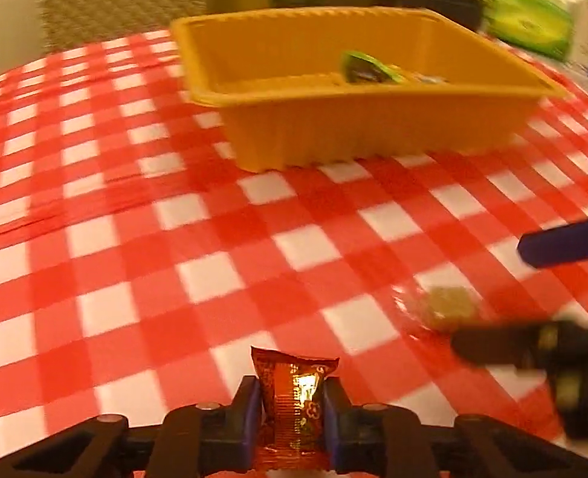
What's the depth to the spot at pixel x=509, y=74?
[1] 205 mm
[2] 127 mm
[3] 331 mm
3
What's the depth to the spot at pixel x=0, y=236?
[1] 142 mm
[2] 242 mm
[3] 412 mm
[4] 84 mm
2
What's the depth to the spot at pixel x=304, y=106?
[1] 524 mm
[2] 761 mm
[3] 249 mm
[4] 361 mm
3
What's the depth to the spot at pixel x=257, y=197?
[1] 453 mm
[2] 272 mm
2
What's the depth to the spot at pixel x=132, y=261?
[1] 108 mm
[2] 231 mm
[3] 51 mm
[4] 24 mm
2
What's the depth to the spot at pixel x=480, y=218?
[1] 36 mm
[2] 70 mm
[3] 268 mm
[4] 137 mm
3
